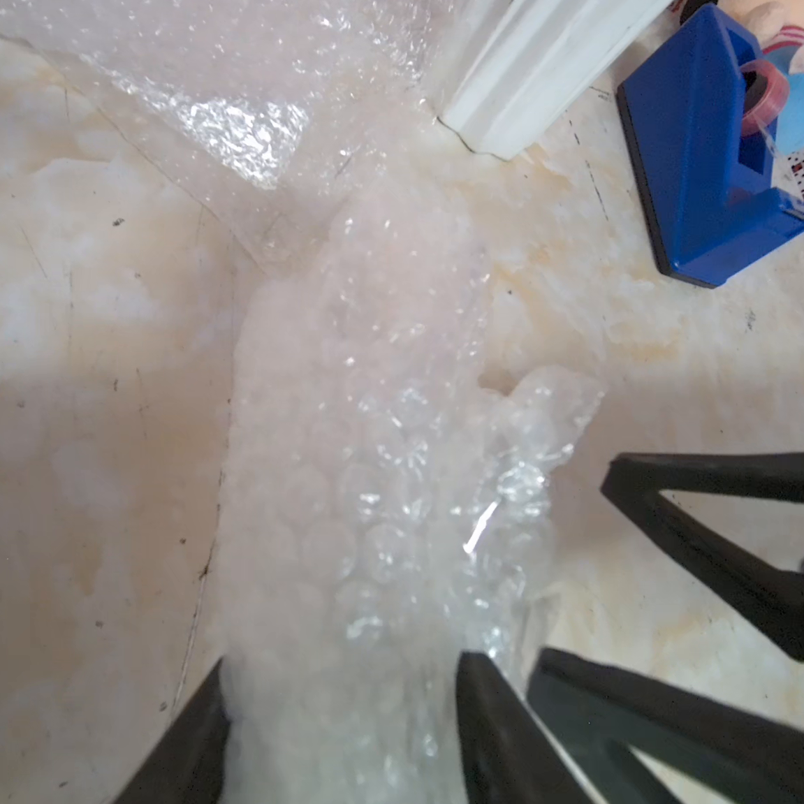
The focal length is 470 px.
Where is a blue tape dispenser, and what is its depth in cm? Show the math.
Location: (717, 144)
Edge pixels: (669, 39), (745, 267)
Size in pixels = √((745 − 669)² + (267 − 39)²) = 240 px
Real size ≈ 15.3 cm
Depth = focal length × real size / size in pixels = 470 × 15.3 / 240 = 30.0 cm
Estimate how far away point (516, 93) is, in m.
0.229
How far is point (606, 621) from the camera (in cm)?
21.6
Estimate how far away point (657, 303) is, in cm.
30.3
